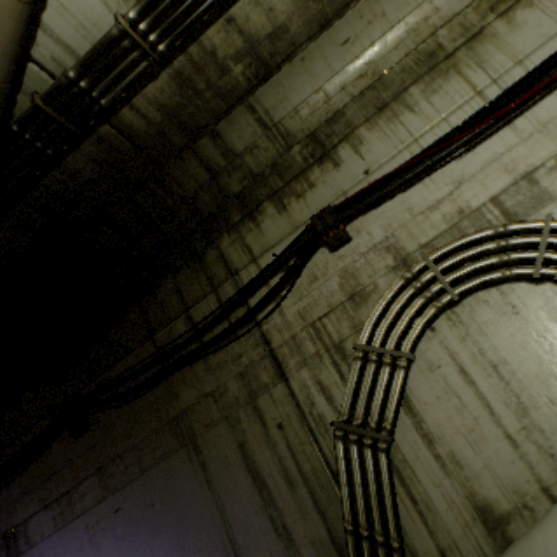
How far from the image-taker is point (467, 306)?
402 cm

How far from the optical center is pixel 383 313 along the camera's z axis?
421 cm

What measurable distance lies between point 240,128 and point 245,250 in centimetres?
114

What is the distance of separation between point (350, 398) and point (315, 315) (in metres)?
0.78

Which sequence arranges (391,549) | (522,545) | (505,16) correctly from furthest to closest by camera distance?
(505,16) → (391,549) → (522,545)

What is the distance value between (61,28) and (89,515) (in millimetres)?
3969

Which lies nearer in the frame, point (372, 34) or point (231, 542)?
point (231, 542)

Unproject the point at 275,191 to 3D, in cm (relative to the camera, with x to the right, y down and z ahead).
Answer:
(-4, -76, 515)

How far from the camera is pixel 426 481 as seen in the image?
146 inches

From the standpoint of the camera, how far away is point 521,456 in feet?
11.6

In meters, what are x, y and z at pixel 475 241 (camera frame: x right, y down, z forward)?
(1.39, -0.24, 4.10)

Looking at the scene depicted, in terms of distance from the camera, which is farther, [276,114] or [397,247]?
[276,114]

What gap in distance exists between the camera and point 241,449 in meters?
4.39

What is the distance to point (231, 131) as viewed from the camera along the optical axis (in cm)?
527

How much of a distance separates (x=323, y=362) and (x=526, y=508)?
5.55 feet

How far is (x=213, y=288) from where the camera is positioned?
16.7 feet

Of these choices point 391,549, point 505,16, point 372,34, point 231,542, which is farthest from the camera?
point 372,34

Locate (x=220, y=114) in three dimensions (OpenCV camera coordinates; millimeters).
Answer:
(-522, -1430, 5118)

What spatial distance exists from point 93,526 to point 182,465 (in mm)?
1085

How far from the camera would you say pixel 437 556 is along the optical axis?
3.52 meters

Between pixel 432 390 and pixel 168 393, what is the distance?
7.55 ft

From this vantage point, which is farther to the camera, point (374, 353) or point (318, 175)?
point (318, 175)

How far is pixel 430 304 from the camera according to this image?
4.14m
